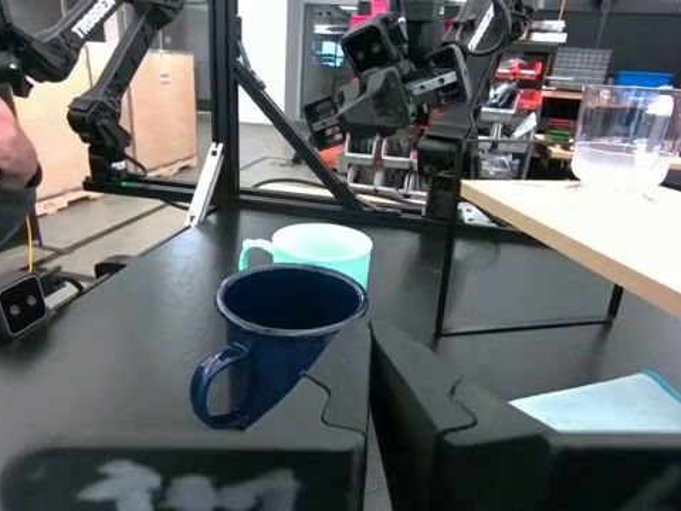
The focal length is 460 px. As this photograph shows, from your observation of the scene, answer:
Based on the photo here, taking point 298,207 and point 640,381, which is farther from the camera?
point 298,207

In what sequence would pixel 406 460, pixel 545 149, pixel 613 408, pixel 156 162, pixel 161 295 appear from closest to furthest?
pixel 406 460 → pixel 613 408 → pixel 161 295 → pixel 545 149 → pixel 156 162

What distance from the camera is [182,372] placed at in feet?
1.20

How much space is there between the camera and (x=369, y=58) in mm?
488

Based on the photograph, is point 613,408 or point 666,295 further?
point 613,408

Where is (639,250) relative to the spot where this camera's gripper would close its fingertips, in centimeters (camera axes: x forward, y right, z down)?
(15.1, 16.0, -2.2)

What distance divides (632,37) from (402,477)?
419.6 centimetres

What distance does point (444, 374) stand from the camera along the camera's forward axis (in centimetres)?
7.3

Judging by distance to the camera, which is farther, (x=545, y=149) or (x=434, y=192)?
(x=545, y=149)

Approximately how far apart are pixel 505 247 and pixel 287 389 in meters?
0.51

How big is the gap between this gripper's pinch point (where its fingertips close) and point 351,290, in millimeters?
210

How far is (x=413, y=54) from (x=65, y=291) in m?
0.47

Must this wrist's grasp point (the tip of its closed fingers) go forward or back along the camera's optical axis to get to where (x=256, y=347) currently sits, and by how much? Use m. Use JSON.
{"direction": "forward", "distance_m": 0.163}

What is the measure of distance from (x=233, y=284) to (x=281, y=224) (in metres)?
0.40

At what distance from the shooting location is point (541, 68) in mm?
2079

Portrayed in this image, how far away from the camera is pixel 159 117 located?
3414mm

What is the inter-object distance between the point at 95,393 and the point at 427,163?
52.0cm

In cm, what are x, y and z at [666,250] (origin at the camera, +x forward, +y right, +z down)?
(26.3, 18.2, -0.3)

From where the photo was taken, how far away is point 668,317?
0.52 meters

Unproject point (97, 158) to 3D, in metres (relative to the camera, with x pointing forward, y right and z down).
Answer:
(0.805, -0.440, -0.176)

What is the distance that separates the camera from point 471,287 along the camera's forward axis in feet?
1.83

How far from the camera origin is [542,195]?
37.3 centimetres

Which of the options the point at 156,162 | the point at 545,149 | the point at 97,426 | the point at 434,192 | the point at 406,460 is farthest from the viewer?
the point at 156,162

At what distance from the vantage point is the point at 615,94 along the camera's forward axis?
33.7cm

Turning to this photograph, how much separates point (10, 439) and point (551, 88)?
3630mm

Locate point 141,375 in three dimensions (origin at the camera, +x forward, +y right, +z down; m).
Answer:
(0.358, -0.160, 0.096)

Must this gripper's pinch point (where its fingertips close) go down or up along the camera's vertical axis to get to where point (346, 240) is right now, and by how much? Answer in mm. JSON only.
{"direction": "up", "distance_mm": 33}
